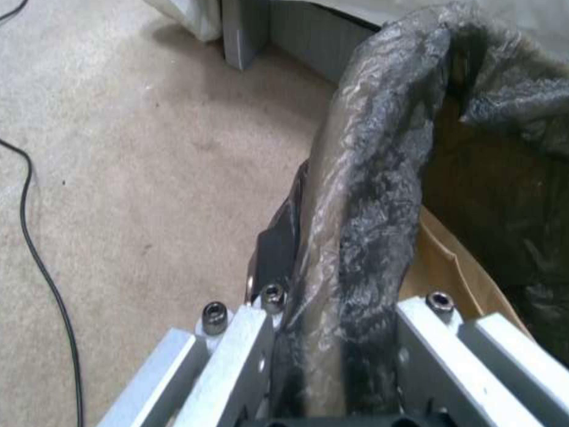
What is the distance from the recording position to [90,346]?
0.399 metres

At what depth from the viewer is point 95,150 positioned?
56.3cm

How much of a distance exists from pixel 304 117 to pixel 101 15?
59.8cm

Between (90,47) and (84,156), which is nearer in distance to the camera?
(84,156)

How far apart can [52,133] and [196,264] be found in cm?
37.7

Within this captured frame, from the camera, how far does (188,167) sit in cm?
56.5

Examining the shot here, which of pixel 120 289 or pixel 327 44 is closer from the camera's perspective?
pixel 120 289

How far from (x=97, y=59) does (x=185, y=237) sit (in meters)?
0.459

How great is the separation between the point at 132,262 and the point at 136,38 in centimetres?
50.5

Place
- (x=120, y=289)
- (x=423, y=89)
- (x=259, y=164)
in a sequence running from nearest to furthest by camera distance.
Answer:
(x=423, y=89) < (x=120, y=289) < (x=259, y=164)

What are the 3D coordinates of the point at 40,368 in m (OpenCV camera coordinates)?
(-0.319, 0.152, 0.381)

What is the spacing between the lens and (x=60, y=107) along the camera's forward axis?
609mm

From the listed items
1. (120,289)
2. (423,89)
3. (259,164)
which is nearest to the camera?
(423,89)

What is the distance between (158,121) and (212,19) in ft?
0.740

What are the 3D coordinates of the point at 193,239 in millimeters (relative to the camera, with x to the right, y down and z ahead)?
(-150, 33, 493)

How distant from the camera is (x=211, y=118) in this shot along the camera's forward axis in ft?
2.083

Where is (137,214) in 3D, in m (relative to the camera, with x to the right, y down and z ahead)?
(-0.252, 0.001, 0.506)

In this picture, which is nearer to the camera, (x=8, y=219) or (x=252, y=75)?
(x=8, y=219)

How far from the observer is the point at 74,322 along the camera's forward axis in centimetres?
41.2

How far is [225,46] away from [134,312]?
0.503m

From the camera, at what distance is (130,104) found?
632 millimetres

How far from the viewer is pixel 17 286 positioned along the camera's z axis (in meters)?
0.427

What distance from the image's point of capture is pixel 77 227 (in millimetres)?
482
